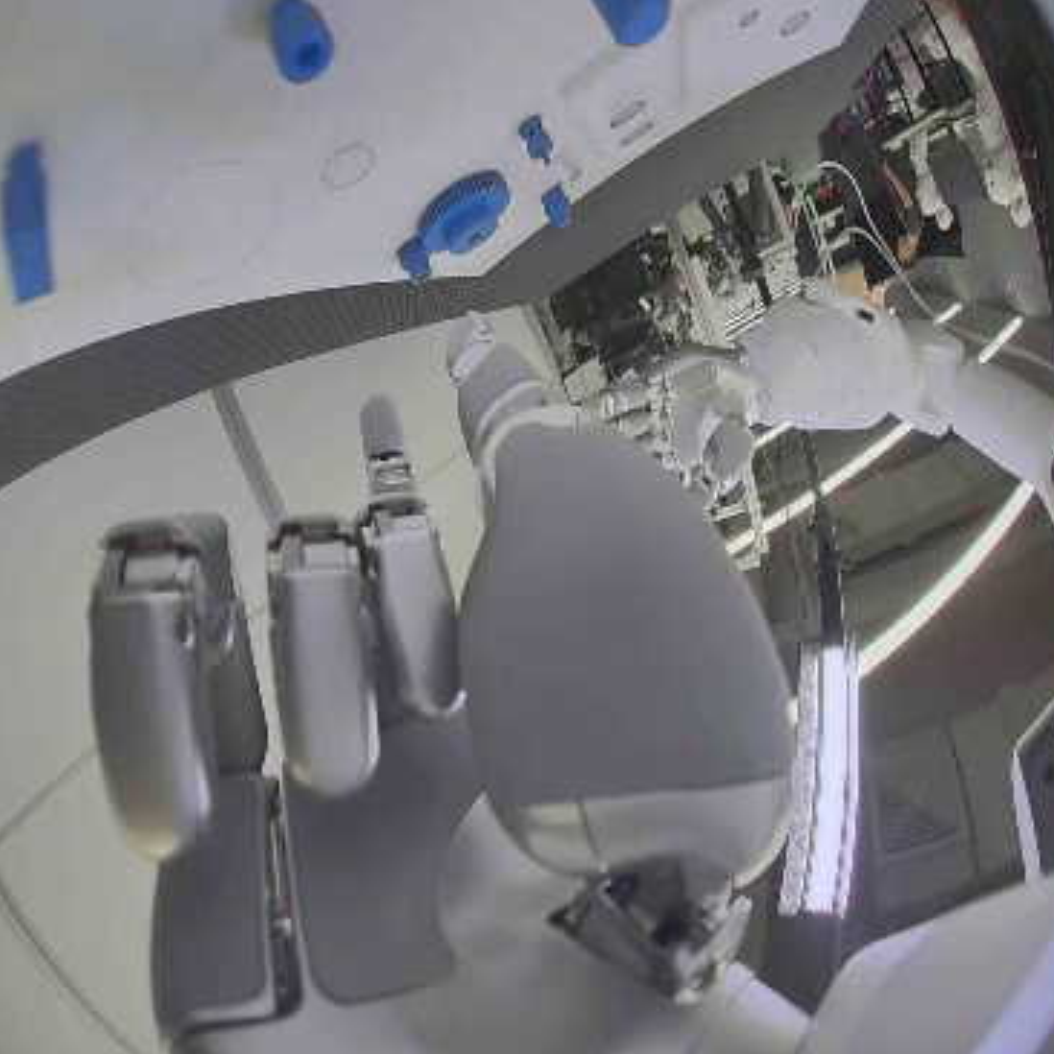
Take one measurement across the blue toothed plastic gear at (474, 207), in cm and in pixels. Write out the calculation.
Actual size ≈ 6.0 cm
Endpoints: (424, 249), (504, 183)
Apparent size = √((504 - 424)² + (249 - 183)²) = 104 px
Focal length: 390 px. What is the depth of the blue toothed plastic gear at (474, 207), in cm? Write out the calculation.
Distance from the camera = focal length · actual size / apparent size = 390 · 6.0 / 104 = 22.5 cm
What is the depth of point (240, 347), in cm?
23.6
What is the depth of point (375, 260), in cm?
24.4
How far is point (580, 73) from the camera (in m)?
0.148
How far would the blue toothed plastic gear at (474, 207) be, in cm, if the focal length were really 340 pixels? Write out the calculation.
Distance from the camera = focal length · actual size / apparent size = 340 · 6.0 / 104 = 19.6 cm
